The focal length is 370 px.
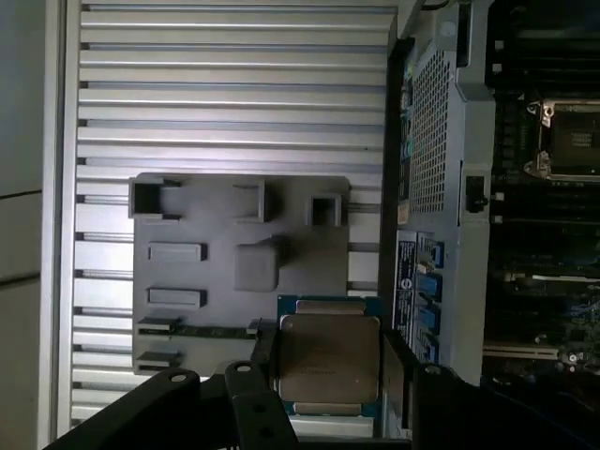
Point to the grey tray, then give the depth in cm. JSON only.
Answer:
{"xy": [216, 258], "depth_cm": 37.4}

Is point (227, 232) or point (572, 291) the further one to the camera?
point (227, 232)

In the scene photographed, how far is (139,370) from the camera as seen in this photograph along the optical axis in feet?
1.175

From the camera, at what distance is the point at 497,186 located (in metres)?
0.341

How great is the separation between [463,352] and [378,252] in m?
0.177

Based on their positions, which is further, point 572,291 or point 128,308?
point 128,308

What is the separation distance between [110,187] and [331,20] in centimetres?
28.5

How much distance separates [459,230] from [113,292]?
0.347 meters

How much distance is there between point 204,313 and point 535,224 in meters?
0.330

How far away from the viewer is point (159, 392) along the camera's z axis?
9.6cm

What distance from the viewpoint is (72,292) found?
392 millimetres

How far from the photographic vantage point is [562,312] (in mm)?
345

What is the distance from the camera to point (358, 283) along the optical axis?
374 mm

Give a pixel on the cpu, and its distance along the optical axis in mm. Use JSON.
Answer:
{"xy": [328, 361], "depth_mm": 156}

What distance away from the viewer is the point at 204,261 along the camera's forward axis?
0.375m

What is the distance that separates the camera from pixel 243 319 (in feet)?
1.231

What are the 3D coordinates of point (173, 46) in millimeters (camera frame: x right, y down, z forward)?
(-131, -189, 378)

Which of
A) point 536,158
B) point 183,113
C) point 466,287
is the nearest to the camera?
point 466,287

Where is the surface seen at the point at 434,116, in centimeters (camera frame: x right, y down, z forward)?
(9.1, -7.7, 25.3)
